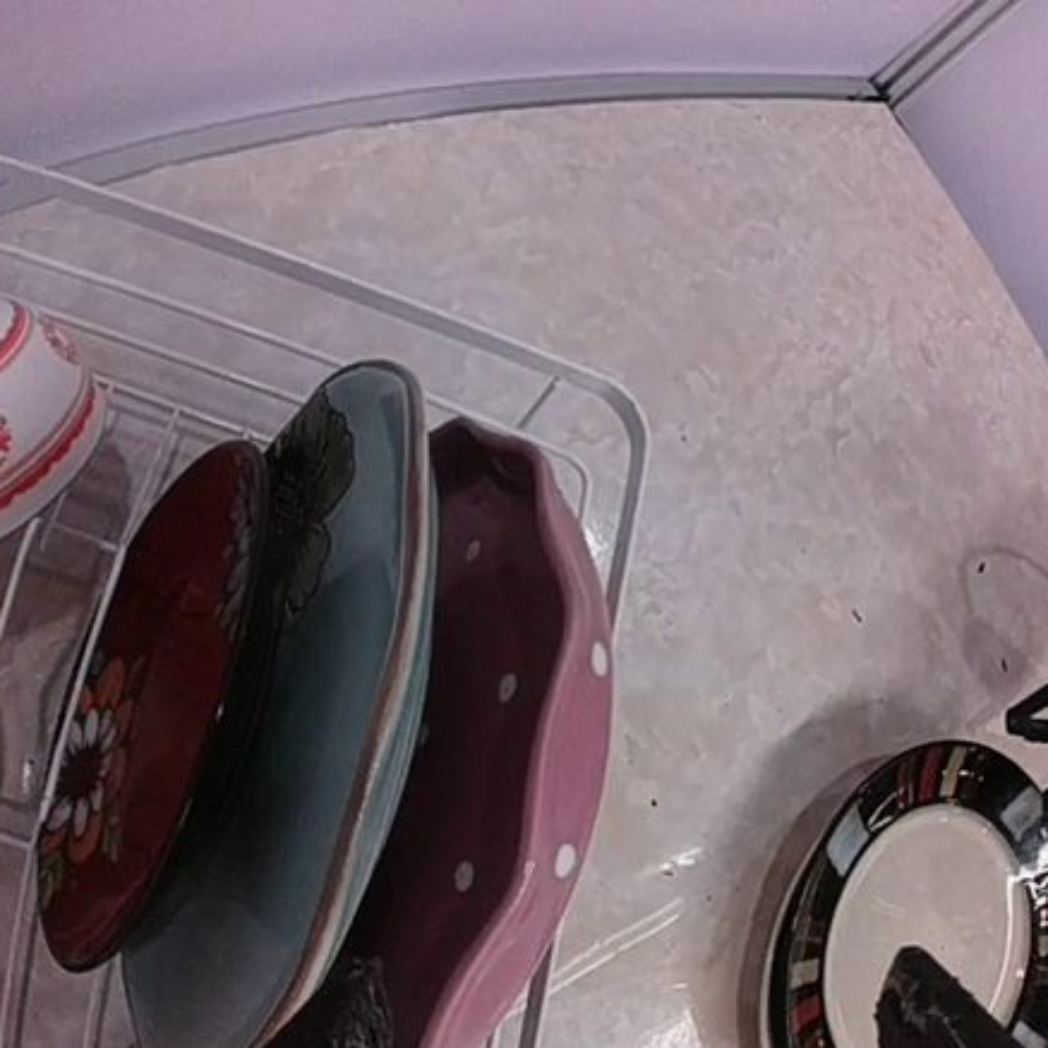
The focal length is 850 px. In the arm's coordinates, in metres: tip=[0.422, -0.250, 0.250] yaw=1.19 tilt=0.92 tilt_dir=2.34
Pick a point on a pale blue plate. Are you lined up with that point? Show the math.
Pale blue plate: pixel (245, 941)
Where the gripper would land if it went straight down: (489, 958)
Offset right in the image ≈ -0.042 m
Offset up in the image ≈ -0.001 m
Image right, in the arm's axes = (cos(yaw), sin(yaw)) = (cos(1.19), sin(1.19)) = (0.372, 0.928)
Image up, in the arm's axes = (-sin(yaw), cos(yaw)) = (-0.928, 0.372)
Move = offset right × image right + offset up × image up = -0.042 × (0.372, 0.928) + (-0.001) × (-0.928, 0.372) = (-0.015, -0.039) m
Goal = tip + move = (0.422, -0.250) + (-0.015, -0.039) = (0.407, -0.289) m
Distance to move = √((-0.015)² + (-0.039)²) = 0.042 m
Lined up (within 0.02 m)? 0.042 ≥ 0.02, so no
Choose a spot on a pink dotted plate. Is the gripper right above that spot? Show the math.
Pink dotted plate: pixel (473, 876)
Where the gripper would land if it went straight down: (489, 958)
Offset right in the image ≈ -0.003 m
Offset up in the image ≈ 0.015 m
Image right, in the arm's axes = (cos(yaw), sin(yaw)) = (cos(1.19), sin(1.19)) = (0.372, 0.928)
Image up, in the arm's axes = (-sin(yaw), cos(yaw)) = (-0.928, 0.372)
Move = offset right × image right + offset up × image up = -0.003 × (0.372, 0.928) + 0.015 × (-0.928, 0.372) = (-0.015, 0.003) m
Goal = tip + move = (0.422, -0.250) + (-0.015, 0.003) = (0.407, -0.247) m
Distance to move = √((-0.015)² + 0.003²) = 0.015 m
Lined up (within 0.02 m)? 0.015 < 0.02, so yes
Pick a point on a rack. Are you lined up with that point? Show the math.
Rack: pixel (207, 329)
Where the gripper would land if it went straight down: (489, 958)
Offset right in the image ≈ -0.082 m
Offset up in the image ≈ 0.231 m
Image right, in the arm's axes = (cos(yaw), sin(yaw)) = (cos(1.19), sin(1.19)) = (0.372, 0.928)
Image up, in the arm's axes = (-sin(yaw), cos(yaw)) = (-0.928, 0.372)
Move = offset right × image right + offset up × image up = -0.082 × (0.372, 0.928) + 0.231 × (-0.928, 0.372) = (-0.245, 0.010) m
Goal = tip + move = (0.422, -0.250) + (-0.245, 0.010) = (0.177, -0.240) m
Distance to move = √((-0.245)² + 0.010²) = 0.245 m
Lined up (within 0.02 m)? 0.245 ≥ 0.02, so no
